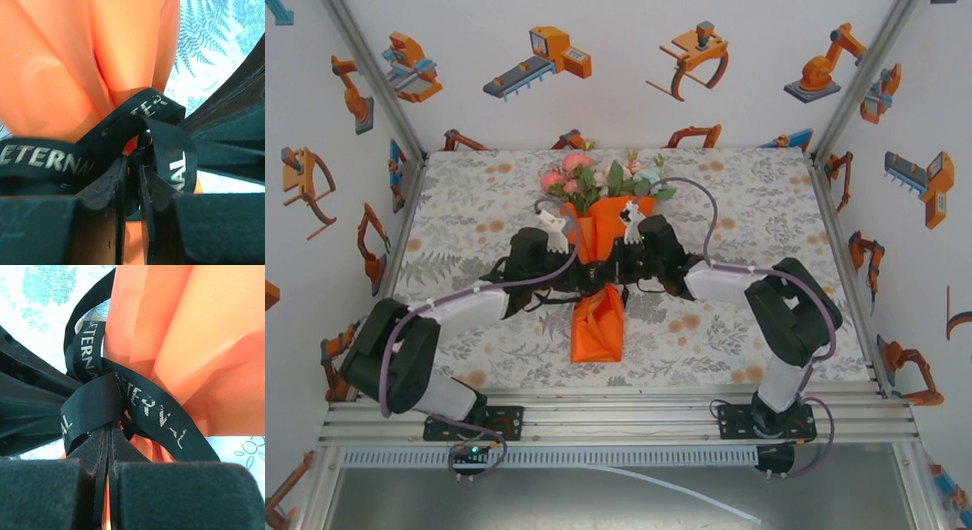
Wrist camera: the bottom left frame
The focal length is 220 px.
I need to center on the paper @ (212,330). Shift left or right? right
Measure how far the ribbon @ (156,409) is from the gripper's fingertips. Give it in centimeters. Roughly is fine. 4 cm
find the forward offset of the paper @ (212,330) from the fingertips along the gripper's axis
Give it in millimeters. 5 mm
